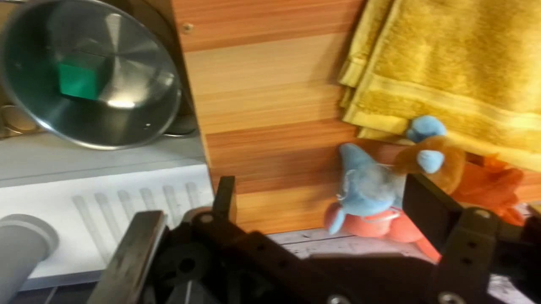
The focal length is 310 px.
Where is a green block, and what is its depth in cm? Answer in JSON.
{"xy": [78, 80], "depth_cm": 26.9}
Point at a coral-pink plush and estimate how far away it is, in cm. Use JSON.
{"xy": [375, 226], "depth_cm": 23.9}
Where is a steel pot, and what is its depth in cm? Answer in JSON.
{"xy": [143, 55], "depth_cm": 25.9}
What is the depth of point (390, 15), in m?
0.18
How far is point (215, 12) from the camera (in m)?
0.19
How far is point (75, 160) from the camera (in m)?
0.27
